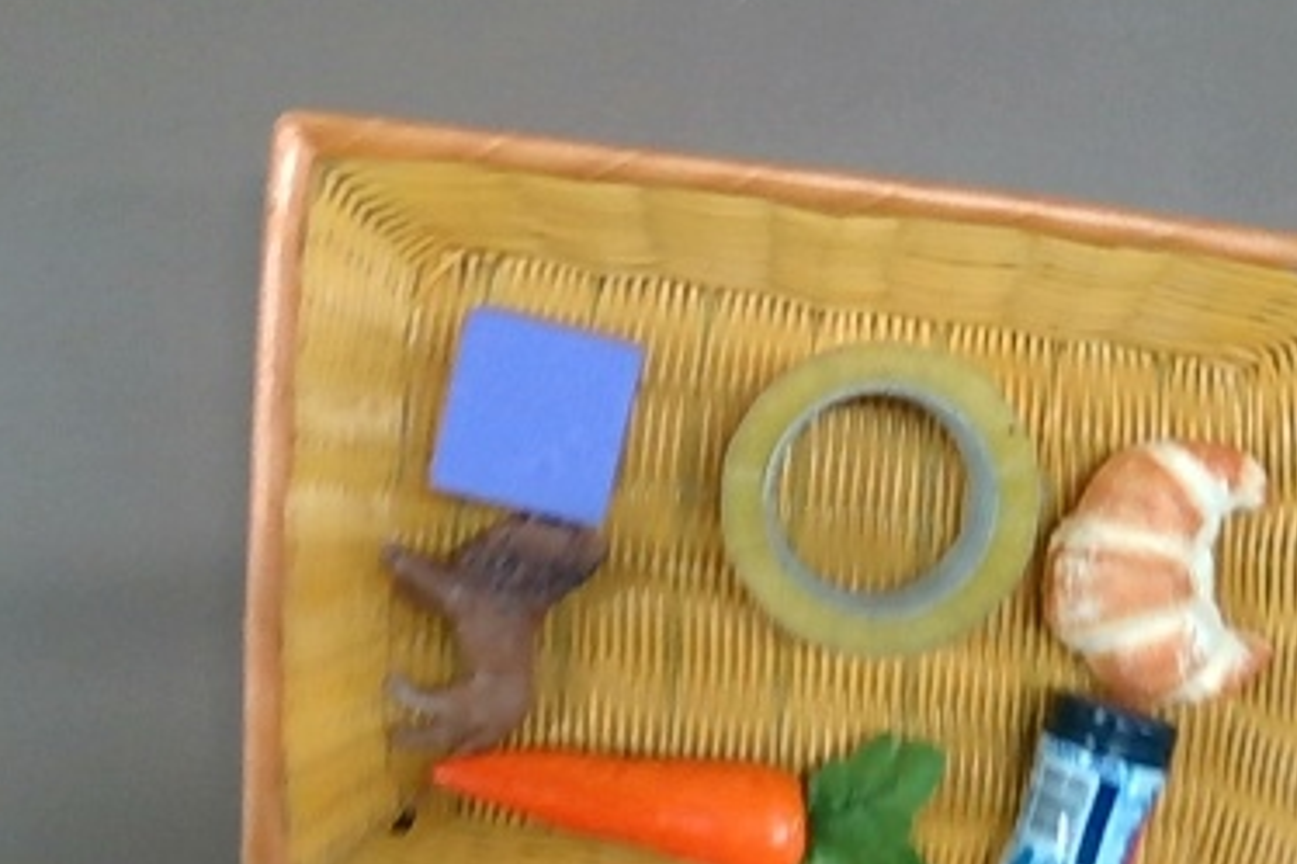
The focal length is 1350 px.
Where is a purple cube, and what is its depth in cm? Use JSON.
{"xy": [539, 404], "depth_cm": 44.5}
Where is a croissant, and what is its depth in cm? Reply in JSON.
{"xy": [1132, 605], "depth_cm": 47.5}
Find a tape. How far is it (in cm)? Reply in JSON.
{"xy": [924, 612], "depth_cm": 48.6}
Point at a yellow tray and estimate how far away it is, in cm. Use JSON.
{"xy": [1125, 327], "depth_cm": 49.4}
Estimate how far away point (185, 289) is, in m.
0.507
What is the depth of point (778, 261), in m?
0.479
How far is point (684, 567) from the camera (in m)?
0.517
